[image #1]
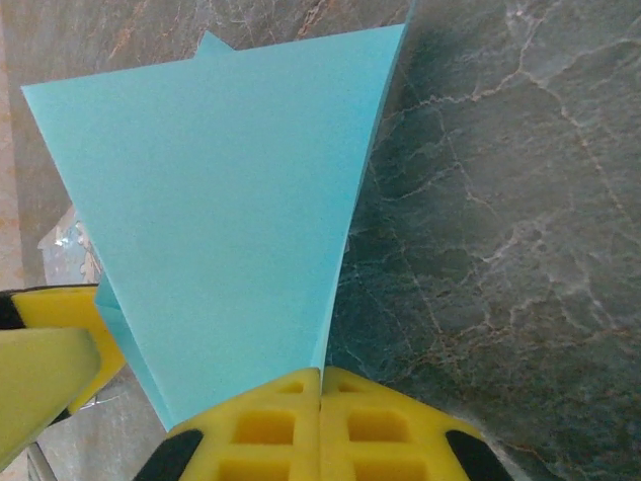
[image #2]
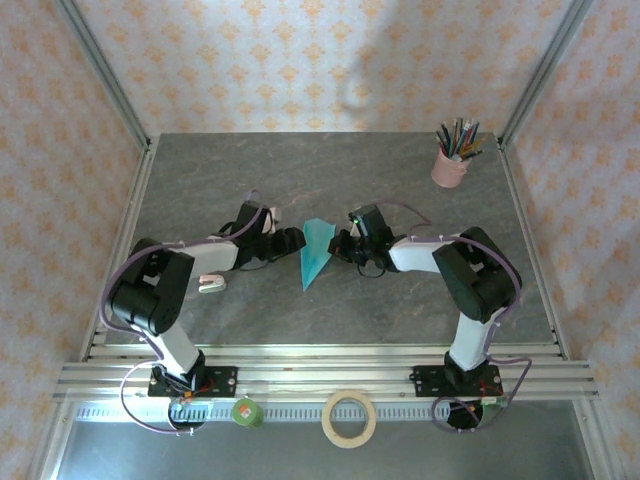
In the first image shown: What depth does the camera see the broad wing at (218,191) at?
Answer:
~4.7in
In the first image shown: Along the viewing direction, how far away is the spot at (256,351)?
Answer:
~4.9in
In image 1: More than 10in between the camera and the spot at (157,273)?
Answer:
no
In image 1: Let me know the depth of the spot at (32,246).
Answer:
~17.3in
